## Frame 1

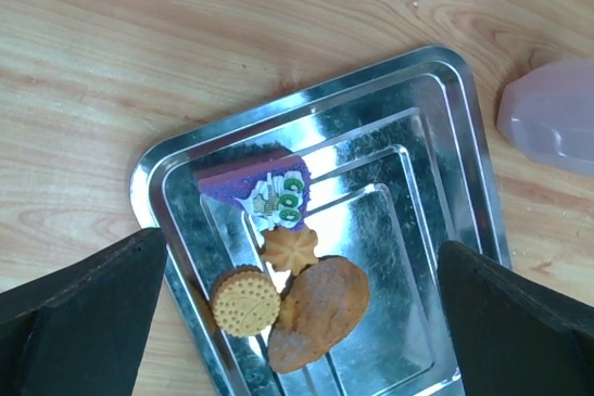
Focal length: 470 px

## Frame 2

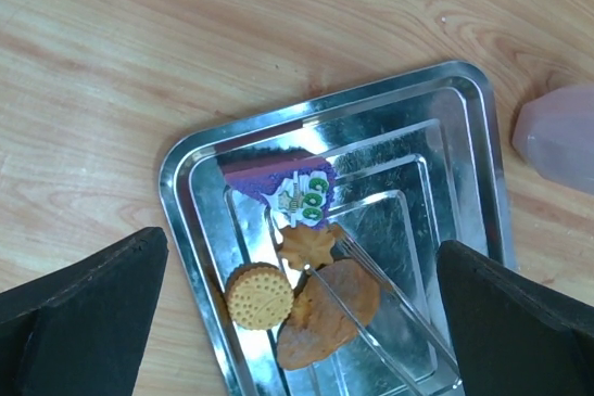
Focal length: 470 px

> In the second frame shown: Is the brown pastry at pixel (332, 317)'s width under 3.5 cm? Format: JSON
{"estimate": false}
